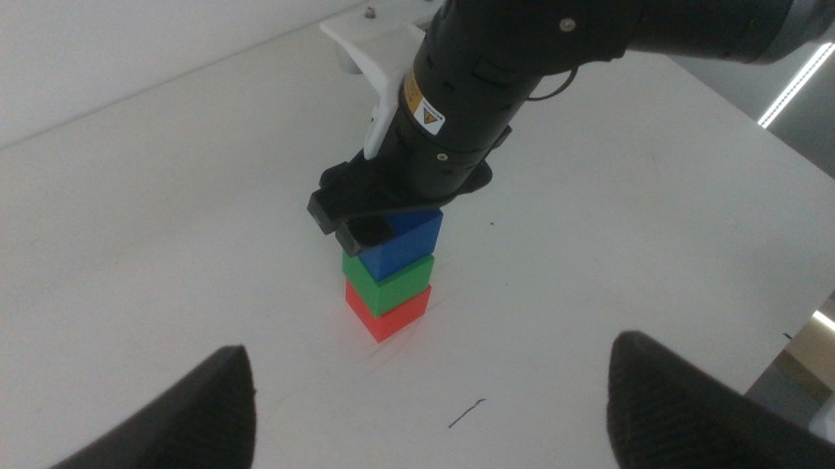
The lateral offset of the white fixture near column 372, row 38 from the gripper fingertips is 26 mm left.
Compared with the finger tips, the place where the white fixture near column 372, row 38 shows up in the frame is higher.
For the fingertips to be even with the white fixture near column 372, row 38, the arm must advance 212 mm.
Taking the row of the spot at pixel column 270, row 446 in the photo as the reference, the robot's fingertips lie above it.
